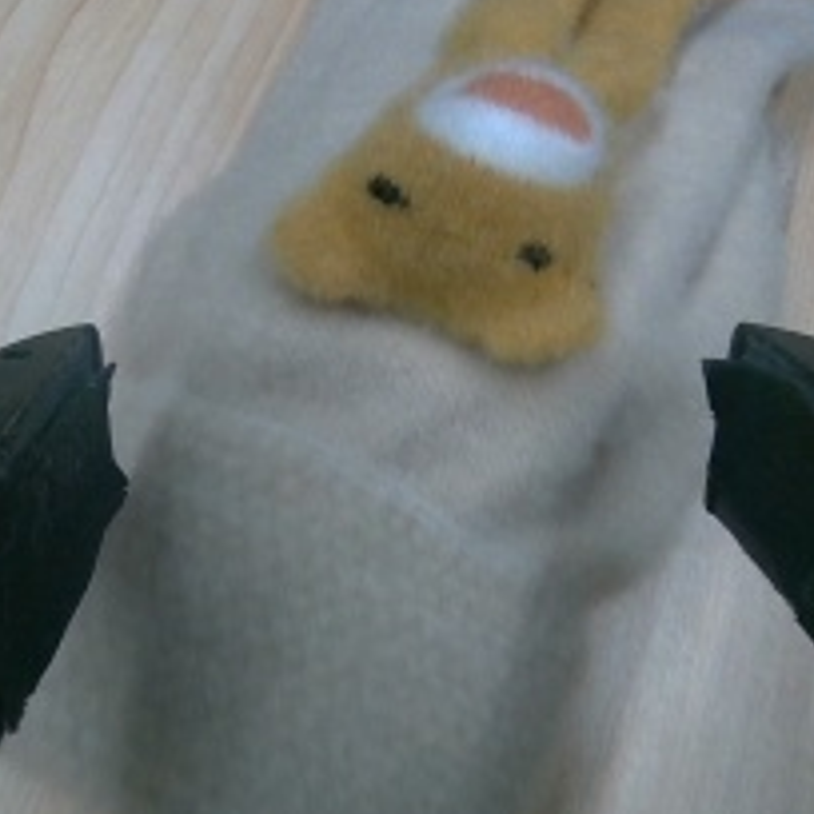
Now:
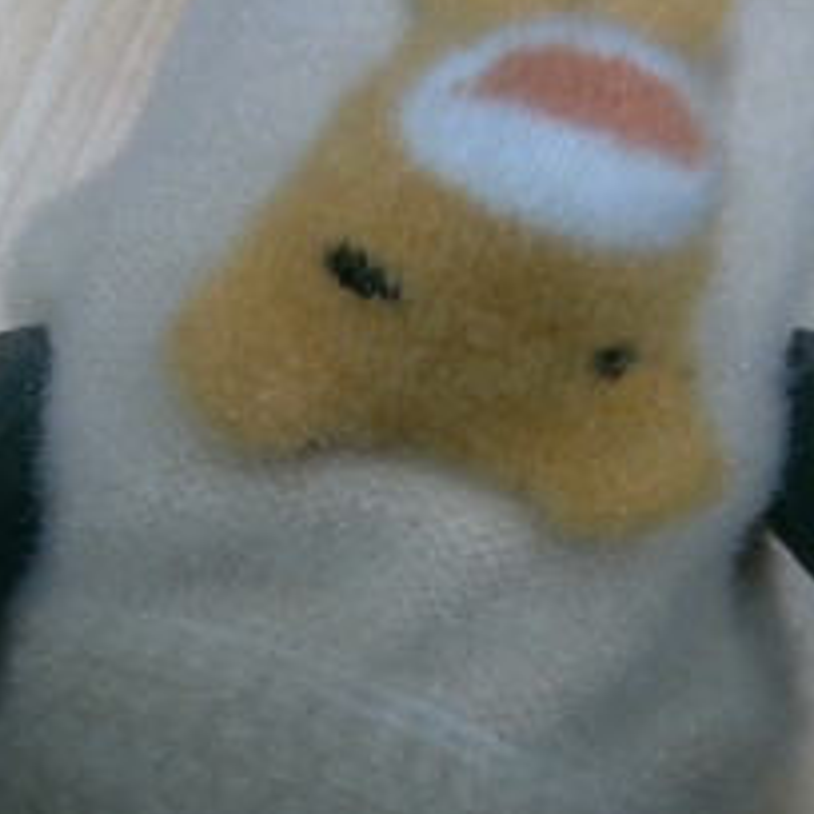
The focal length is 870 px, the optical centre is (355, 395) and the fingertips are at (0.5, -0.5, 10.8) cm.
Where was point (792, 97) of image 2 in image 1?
[704, 146]
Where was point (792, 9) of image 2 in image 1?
[710, 94]
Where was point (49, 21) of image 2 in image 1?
[193, 72]
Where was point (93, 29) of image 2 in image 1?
[225, 79]
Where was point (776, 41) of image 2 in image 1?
[697, 112]
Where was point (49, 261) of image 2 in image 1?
[188, 224]
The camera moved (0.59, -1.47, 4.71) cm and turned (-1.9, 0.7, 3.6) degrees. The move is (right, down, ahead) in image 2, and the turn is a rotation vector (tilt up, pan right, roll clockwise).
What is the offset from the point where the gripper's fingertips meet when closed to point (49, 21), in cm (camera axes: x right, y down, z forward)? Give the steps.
In image 1: (193, 72)
Lens distortion: small
Corrected for the turn = (193, 72) rotated by (1.9, -0.7, -3.6) degrees = (159, 49)
Shift in x = 159 - 49 = 110 px
Pixels from centre = 159 - 355 = -196 px
Depth = (focal length · move right - pixels from centre · move ahead) / shift = (870 · 0.59 - (-196) · 4.71) / 110 = (513.3 - (-923.16)) / 110 = 1436.46 / 110 = 13.1 cm
Right of the camera = (x - centre x) · depth / focal length = (49 - 355) · 13.1 / 870 = -4.6 cm
Down from the camera = (y - centre y) · depth / focal length = (21 - 395) · 13.1 / 870 = -5.6 cm
Offset = (right, down, depth) - fingertips = (-4.6, -5.6, 13.1) - (0.5, -0.5, 10.8) = (-5.1, -5.1, 2.3) cm
Between the fingers? no
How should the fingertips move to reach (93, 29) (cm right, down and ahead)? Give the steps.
In image 1: (225, 79)
Lens distortion: small
Corrected for the turn = (225, 79) rotated by (1.9, -0.7, -3.6) degrees = (192, 55)
Shift in x = 192 - 93 = 99 px
Pixels from centre = 192 - 355 = -163 px
Depth = (focal length · move right - pixels from centre · move ahead) / shift = (870 · 0.59 - (-163) · 4.71) / 99 = (513.3 - (-767.73)) / 99 = 1281.03 / 99 = 12.9 cm
Right of the camera = (x - centre x) · depth / focal length = (93 - 355) · 12.9 / 870 = -3.9 cm
Down from the camera = (y - centre y) · depth / focal length = (29 - 395) · 12.9 / 870 = -5.4 cm
Offset = (right, down, depth) - fingertips = (-3.9, -5.4, 12.9) - (0.5, -0.5, 10.8) = (-4.4, -4.9, 2.1) cm
Between the fingers? no
